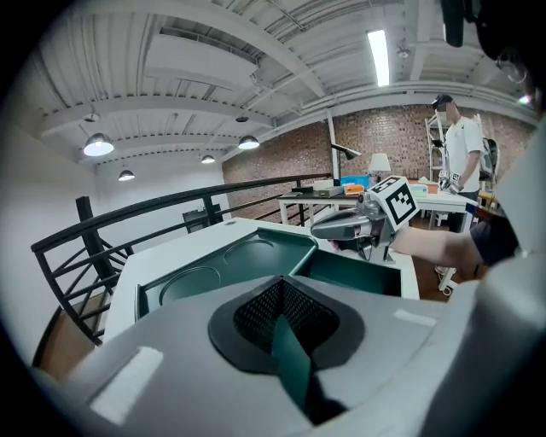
depth reading for the spot at (165, 270): 33.8 cm.
depth reading for the spot at (190, 294): 19.4 cm.
depth reading for the spot at (252, 255): 30.6 cm.
depth reading for the spot at (177, 279): 24.1 cm.
depth reading for the spot at (208, 285): 21.6 cm.
depth reading for the spot at (241, 253): 32.2 cm.
range the spot at (177, 279) to the spot at (241, 253): 17.2 cm.
camera range to the spot at (339, 262): 21.0 cm.
